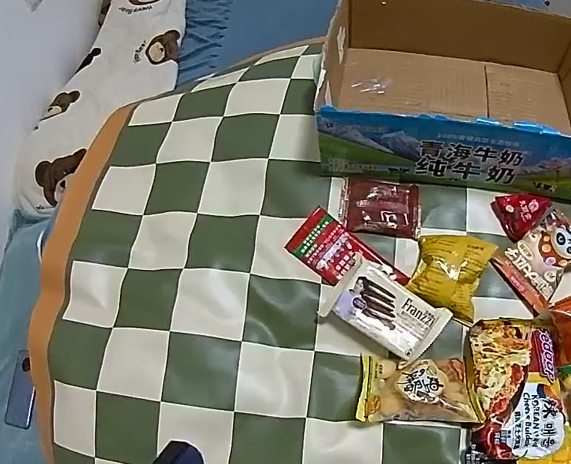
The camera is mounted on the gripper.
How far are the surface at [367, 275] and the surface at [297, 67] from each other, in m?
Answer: 0.336 m
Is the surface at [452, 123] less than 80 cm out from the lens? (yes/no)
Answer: Yes
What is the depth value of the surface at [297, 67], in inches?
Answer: 25.6 in
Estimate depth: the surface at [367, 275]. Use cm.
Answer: 48.9 cm
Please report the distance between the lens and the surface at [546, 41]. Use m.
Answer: 0.531 m
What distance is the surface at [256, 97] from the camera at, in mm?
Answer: 633 mm
